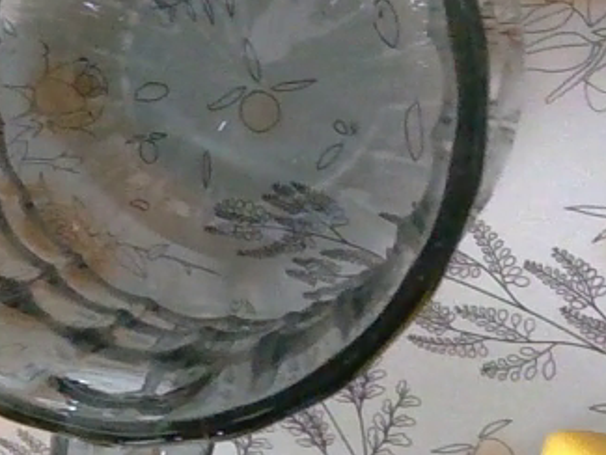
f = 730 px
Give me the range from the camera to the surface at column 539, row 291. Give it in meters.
0.171 meters.
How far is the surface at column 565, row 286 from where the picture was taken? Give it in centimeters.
17.0 centimeters.
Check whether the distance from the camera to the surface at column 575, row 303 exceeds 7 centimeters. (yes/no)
Yes.
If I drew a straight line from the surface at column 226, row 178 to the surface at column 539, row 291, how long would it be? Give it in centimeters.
7.6 centimeters.
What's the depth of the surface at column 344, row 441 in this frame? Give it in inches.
7.3 inches.
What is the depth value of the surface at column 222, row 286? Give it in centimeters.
17.7 centimeters.
